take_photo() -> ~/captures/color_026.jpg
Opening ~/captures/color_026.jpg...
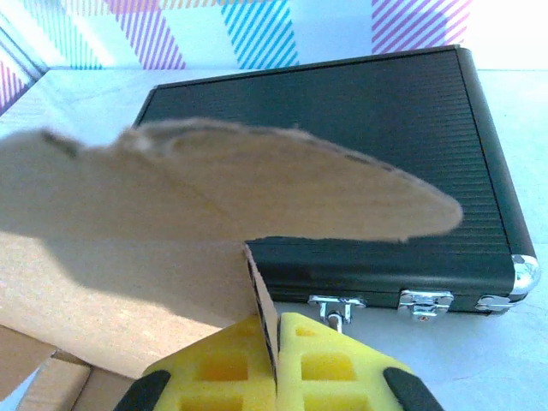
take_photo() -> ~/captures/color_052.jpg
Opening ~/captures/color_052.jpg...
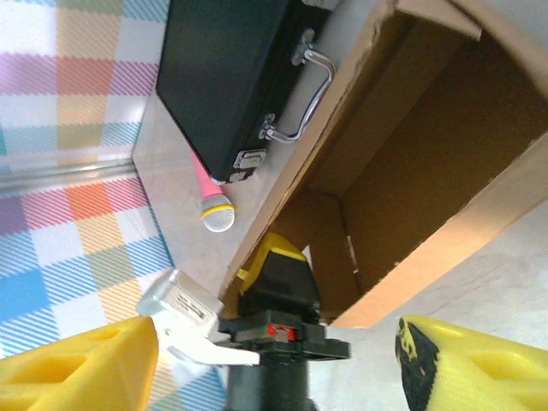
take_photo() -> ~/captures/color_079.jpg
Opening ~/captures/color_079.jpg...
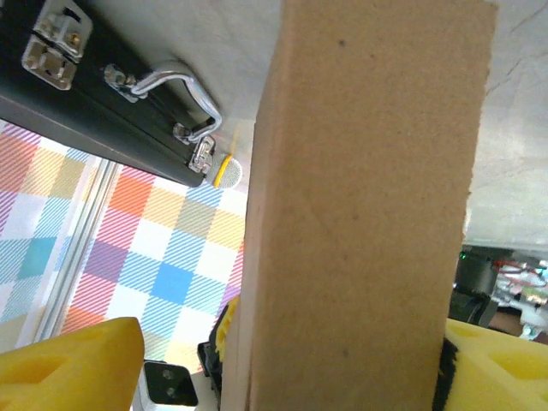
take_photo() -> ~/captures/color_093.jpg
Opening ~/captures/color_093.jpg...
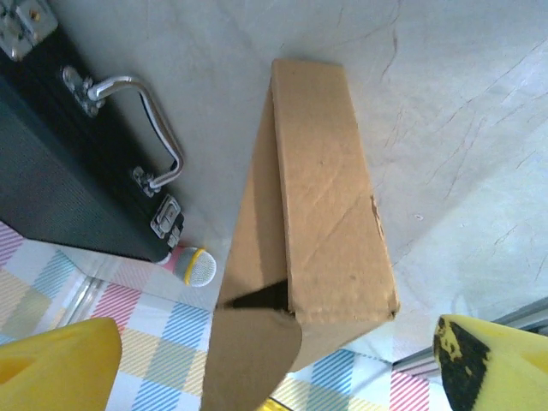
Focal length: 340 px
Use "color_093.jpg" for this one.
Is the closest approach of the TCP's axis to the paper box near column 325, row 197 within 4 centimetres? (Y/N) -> Y
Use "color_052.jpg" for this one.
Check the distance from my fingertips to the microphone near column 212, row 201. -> I'd put it at 41.7 centimetres.
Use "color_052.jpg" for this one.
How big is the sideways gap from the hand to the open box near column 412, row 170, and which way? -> It comes to 10.5 centimetres right.
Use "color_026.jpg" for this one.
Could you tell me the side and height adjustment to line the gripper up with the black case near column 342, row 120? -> 5.1 centimetres right and 2.0 centimetres up to line up with the black case near column 342, row 120.
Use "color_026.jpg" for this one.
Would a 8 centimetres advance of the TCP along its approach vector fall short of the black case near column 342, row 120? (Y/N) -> Y
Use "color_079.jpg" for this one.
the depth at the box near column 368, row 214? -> It's 6.7 centimetres away.
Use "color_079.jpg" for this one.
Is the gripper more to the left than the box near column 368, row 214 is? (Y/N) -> Y
